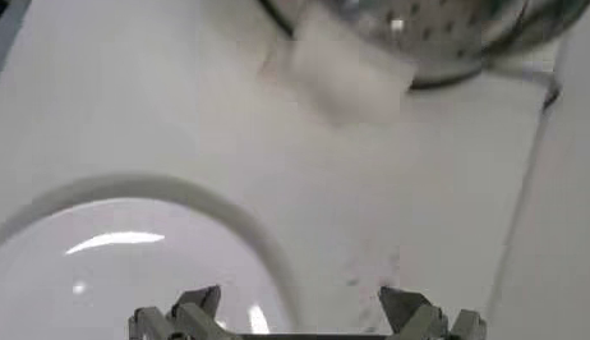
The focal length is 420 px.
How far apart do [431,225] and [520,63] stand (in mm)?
252

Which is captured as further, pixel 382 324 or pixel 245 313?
pixel 382 324

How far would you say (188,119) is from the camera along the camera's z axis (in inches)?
17.06

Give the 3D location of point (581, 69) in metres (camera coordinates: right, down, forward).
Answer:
(0.361, -0.125, 0.544)

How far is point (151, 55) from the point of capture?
1.403ft

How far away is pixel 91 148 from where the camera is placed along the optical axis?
0.404 metres

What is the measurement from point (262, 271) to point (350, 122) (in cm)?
19.6

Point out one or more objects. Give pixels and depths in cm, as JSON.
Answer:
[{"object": "steamer", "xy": [431, 17], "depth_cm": 35.3}, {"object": "plate", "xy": [124, 304], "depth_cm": 39.7}]

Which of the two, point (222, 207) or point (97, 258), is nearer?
point (97, 258)

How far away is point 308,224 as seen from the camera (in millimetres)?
463

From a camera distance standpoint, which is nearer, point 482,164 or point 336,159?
point 336,159

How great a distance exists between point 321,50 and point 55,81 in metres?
0.282

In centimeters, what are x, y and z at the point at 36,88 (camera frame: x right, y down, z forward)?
(-24.7, -7.7, 39.4)

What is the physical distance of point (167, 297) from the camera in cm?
40.9

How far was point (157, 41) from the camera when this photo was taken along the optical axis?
431 mm

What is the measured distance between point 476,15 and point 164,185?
326 millimetres

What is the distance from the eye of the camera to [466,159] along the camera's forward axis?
0.528 m

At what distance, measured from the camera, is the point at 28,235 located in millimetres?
361
